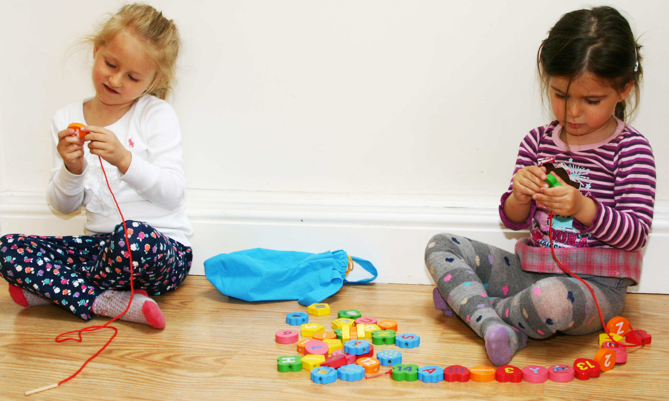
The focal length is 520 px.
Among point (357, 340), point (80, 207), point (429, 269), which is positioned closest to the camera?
point (357, 340)

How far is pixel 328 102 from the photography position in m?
1.41

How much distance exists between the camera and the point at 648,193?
1.01m

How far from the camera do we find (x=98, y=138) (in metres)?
1.05

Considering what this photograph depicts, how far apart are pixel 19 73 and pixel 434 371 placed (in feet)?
4.67

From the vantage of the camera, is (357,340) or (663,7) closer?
(357,340)

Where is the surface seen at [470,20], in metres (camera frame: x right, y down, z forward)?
(0.34, -0.46, 1.31)

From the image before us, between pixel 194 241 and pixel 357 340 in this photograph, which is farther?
pixel 194 241

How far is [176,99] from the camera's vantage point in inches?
57.4

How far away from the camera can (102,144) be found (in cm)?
105

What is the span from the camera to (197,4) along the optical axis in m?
1.41

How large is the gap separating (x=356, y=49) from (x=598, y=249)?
762 mm

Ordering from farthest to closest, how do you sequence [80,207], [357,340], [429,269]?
[80,207]
[429,269]
[357,340]

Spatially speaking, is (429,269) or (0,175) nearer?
(429,269)

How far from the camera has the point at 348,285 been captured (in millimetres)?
1371

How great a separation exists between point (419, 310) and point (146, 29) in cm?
90

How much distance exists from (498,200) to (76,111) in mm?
1108

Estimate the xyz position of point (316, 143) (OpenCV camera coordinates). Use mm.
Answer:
(-49, -158, 1430)

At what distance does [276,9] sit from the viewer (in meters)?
1.39

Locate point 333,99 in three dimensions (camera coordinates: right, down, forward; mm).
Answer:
(-2, -273, 1401)

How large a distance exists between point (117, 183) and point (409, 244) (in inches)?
29.8

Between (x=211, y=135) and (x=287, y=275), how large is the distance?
487mm

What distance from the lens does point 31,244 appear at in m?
1.14
